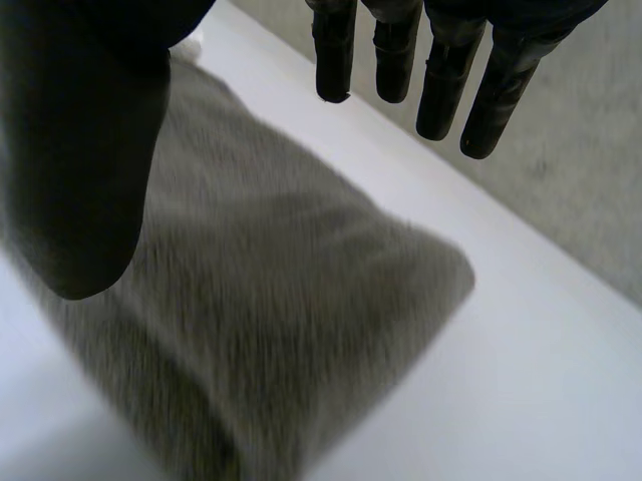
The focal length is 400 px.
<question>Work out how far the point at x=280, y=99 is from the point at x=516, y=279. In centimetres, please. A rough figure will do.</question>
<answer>From the point at x=280, y=99 to the point at x=516, y=279 it is 41 centimetres.</answer>
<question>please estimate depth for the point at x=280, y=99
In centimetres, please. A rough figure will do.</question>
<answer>Seen from the camera, the point at x=280, y=99 lies at a depth of 59 centimetres.</answer>
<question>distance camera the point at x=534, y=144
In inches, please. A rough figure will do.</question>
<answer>The point at x=534, y=144 has a depth from the camera of 22 inches.</answer>
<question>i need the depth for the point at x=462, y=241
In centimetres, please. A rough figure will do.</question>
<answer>The estimated depth of the point at x=462, y=241 from the camera is 50 centimetres.</answer>
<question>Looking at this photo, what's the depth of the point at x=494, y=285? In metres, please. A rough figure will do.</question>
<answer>The z-distance from the camera to the point at x=494, y=285 is 0.45 metres.</answer>
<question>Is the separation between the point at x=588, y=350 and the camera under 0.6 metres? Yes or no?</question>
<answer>yes</answer>
